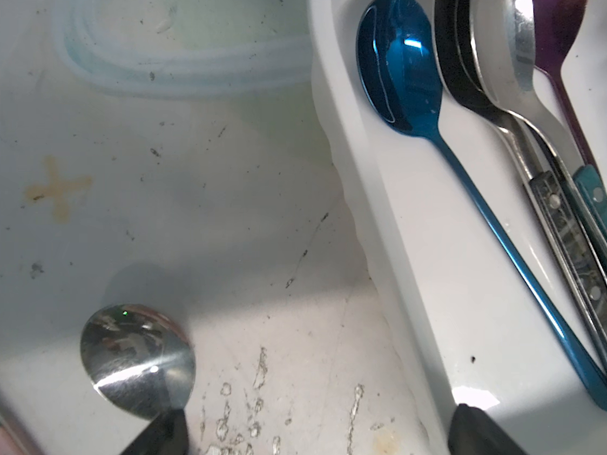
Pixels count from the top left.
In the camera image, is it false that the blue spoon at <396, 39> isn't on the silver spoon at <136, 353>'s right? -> yes
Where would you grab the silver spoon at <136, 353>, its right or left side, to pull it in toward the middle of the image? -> right
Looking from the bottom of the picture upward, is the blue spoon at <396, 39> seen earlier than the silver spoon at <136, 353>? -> no
